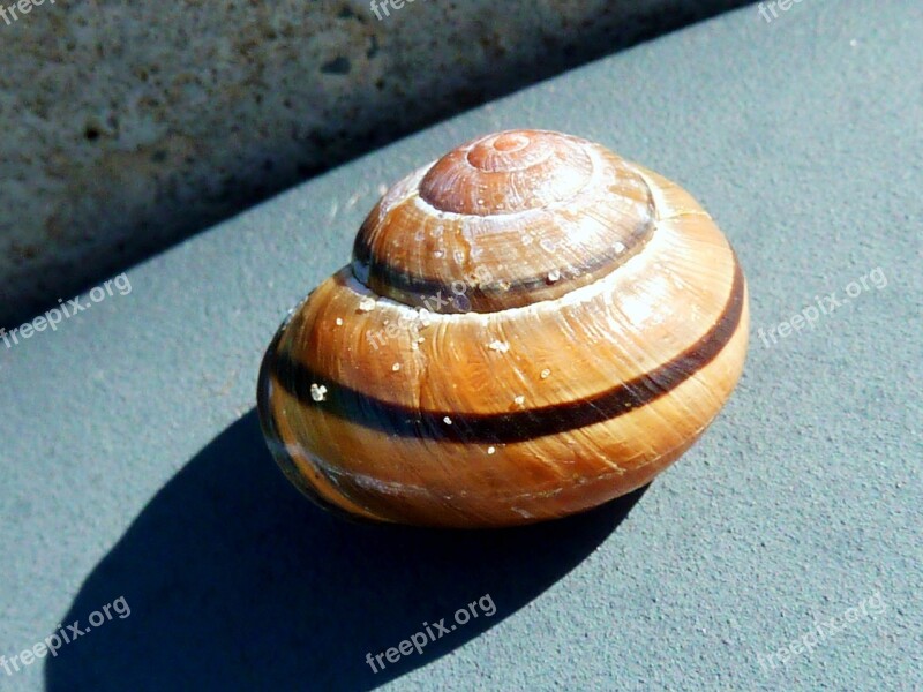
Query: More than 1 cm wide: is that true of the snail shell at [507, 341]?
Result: Yes.
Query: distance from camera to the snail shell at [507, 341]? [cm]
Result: It's roughly 5.6 cm from the lens.
